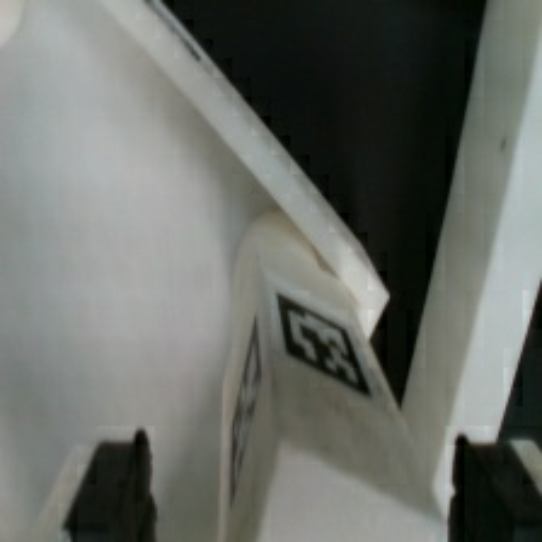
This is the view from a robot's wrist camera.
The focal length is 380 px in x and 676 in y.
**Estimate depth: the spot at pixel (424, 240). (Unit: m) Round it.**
0.16 m

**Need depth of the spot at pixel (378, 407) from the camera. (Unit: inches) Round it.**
3 in

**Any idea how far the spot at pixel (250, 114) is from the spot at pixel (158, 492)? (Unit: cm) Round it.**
10 cm

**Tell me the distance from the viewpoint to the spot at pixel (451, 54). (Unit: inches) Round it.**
6 in

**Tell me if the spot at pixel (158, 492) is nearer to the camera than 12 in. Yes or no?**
yes

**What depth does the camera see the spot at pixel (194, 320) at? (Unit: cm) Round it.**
15 cm

